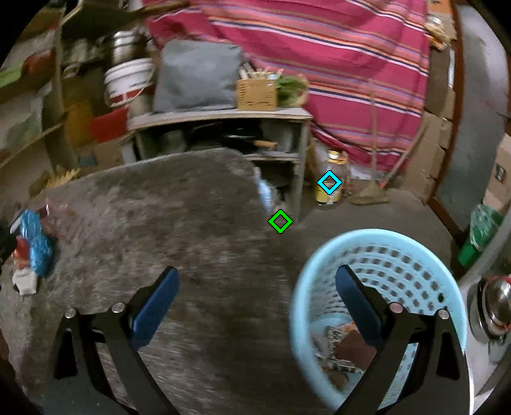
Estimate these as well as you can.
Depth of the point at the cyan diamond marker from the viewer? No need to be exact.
Maybe 1016 millimetres.
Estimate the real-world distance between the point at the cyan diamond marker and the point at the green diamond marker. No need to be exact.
About 343 millimetres apart.
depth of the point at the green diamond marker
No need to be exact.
Depth: 1041 millimetres.
